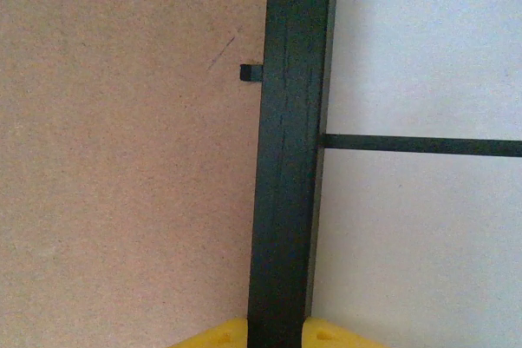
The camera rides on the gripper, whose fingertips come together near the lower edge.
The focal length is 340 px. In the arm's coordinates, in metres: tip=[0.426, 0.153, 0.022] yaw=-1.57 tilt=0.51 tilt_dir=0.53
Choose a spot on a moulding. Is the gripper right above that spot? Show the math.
Moulding: at (287, 174)
Spot straight below the gripper: (272, 338)
Error right in the picture ~ 0.007 m
Error up in the picture ~ 0.044 m
Picture right, in the arm's axes = (cos(yaw), sin(yaw)) = (cos(-1.57), sin(-1.57)) = (0.001, -1.000)
Picture up, in the arm's axes = (-sin(yaw), cos(yaw)) = (1.000, 0.001)
Move = error right * picture right + error up * picture up = 0.007 * (0.001, -1.000) + 0.044 * (1.000, 0.001) = (0.044, -0.007) m
Goal = tip + move = (0.426, 0.153) + (0.044, -0.007) = (0.470, 0.146) m
Length of the move = sqrt(0.044**2 + (-0.007)**2) = 0.045 m
Lined up (within 0.02 m)? 0.045 >= 0.02, so no
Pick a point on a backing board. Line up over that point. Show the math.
Backing board: at (118, 191)
Spot straight below the gripper: (272, 338)
Error right in the picture ~ -0.054 m
Error up in the picture ~ 0.042 m
Picture right, in the arm's axes = (cos(yaw), sin(yaw)) = (cos(-1.57), sin(-1.57)) = (0.001, -1.000)
Picture up, in the arm's axes = (-sin(yaw), cos(yaw)) = (1.000, 0.001)
Move = error right * picture right + error up * picture up = -0.054 * (0.001, -1.000) + 0.042 * (1.000, 0.001) = (0.042, 0.054) m
Goal = tip + move = (0.426, 0.153) + (0.042, 0.054) = (0.468, 0.207) m
Length of the move = sqrt(0.042**2 + 0.054**2) = 0.068 m
Lined up before the move (within 0.02 m)? 0.068 >= 0.02, so no
